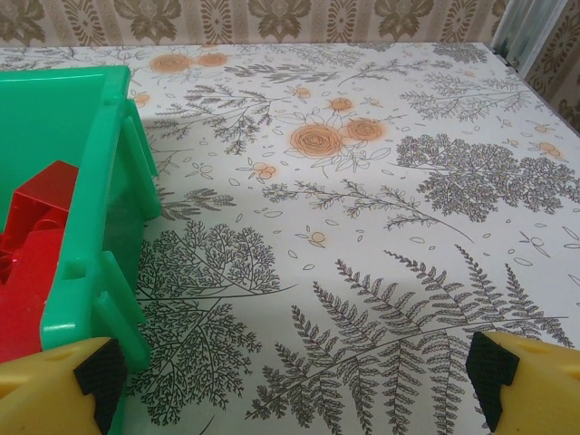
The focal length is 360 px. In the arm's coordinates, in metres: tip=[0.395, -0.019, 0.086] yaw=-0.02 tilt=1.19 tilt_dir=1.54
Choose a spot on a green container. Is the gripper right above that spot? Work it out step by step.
Green container: at (75, 117)
Where the gripper would land: (292, 420)
Offset right in the picture ≈ -0.106 m
Offset up in the picture ≈ 0.119 m
Picture right, in the arm's axes = (cos(yaw), sin(yaw)) = (cos(-0.02), sin(-0.02)) = (1.000, -0.020)
Picture up, in the arm's axes = (-sin(yaw), cos(yaw)) = (0.020, 1.000)
Move = offset right × picture right + offset up × picture up = -0.106 × (1.000, -0.020) + 0.119 × (0.020, 1.000) = (-0.104, 0.121) m
Target = tip + move = (0.395, -0.019) + (-0.104, 0.121) = (0.291, 0.102) m
Distance to move = √((-0.104)² + 0.121²) = 0.160 m
Lined up (within 0.02 m)? 0.160 ≥ 0.02, so no
